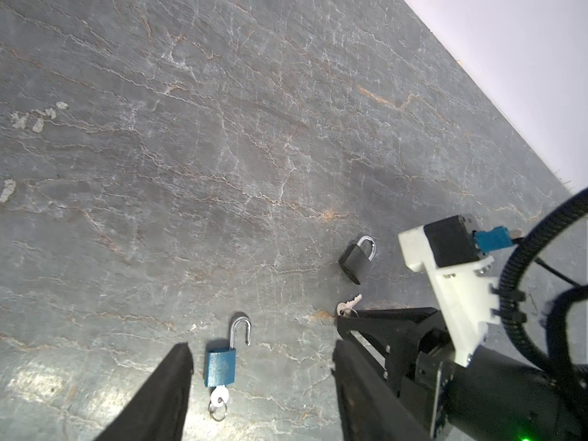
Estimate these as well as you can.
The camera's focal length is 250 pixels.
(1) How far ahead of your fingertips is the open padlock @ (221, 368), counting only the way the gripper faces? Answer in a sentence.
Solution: Along the gripper's pointing direction, the open padlock @ (221, 368) lies ahead of the fingertips by 6.9 cm.
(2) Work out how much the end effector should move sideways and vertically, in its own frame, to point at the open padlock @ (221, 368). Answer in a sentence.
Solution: Aligning the claw with the open padlock @ (221, 368) in the gripper frame takes 2.9 cm to the left and 10.8 cm down.
